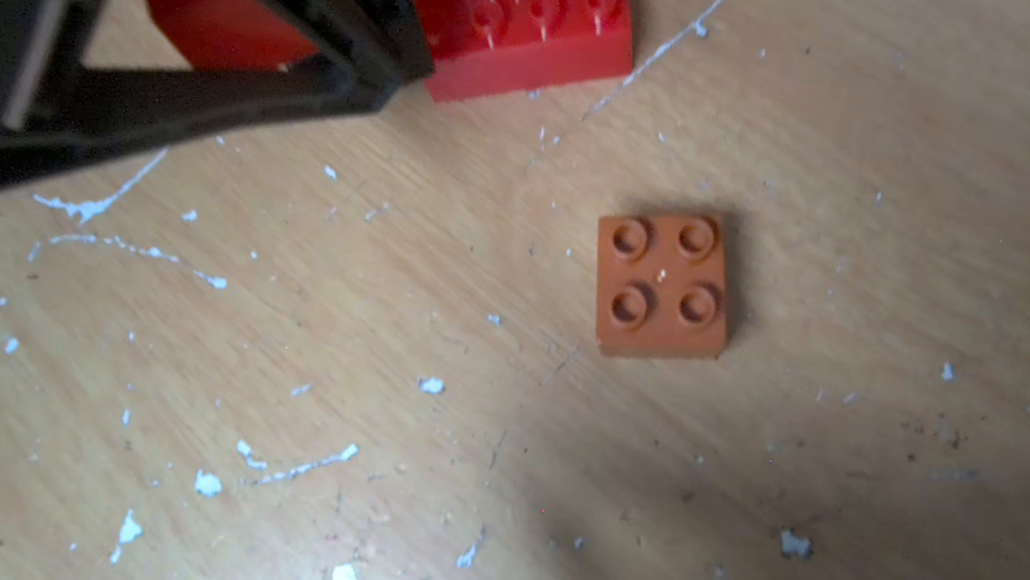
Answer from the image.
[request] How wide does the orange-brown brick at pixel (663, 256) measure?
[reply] The physical width of the orange-brown brick at pixel (663, 256) comes out to 31 mm.
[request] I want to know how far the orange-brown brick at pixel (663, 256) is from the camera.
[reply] The depth at the orange-brown brick at pixel (663, 256) is 141 mm.
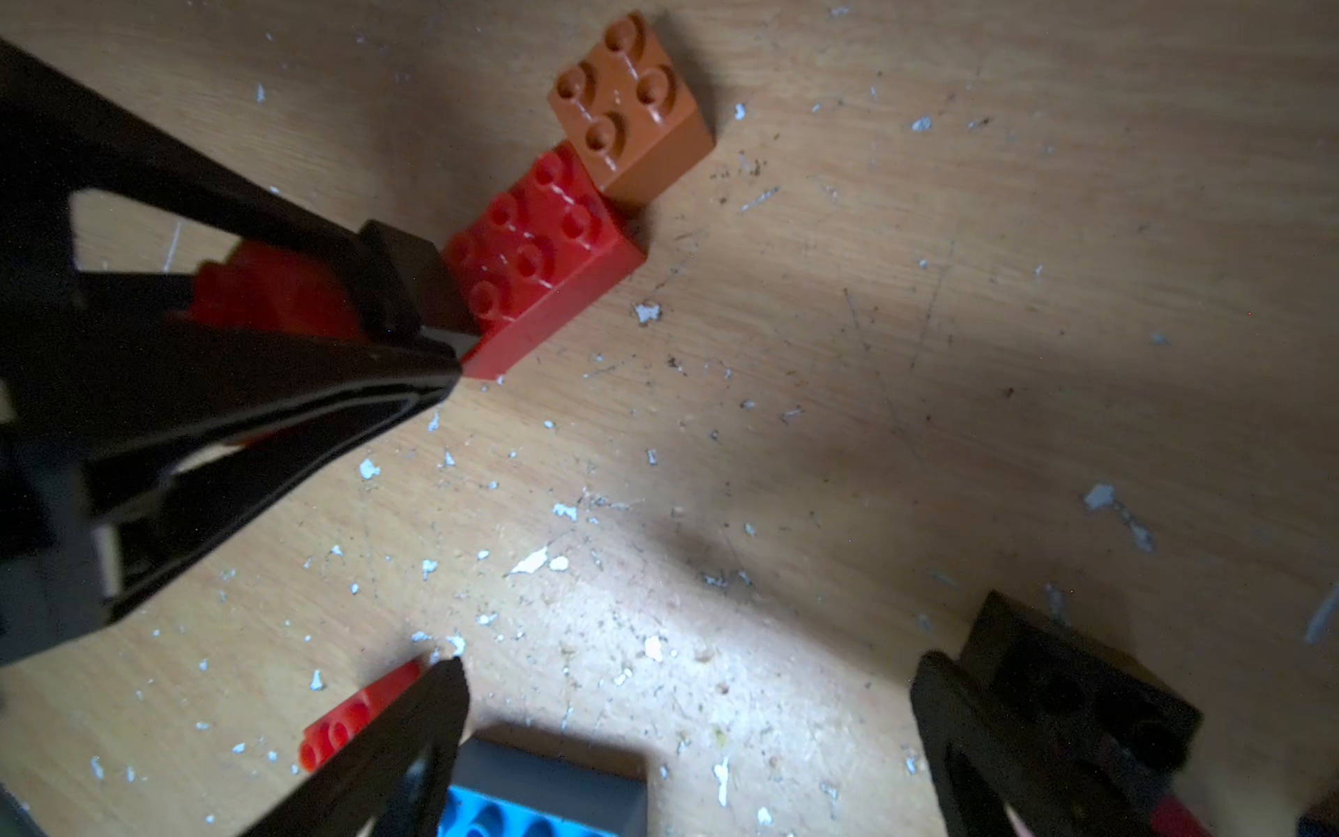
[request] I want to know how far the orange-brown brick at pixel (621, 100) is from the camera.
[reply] The depth at the orange-brown brick at pixel (621, 100) is 120 mm.
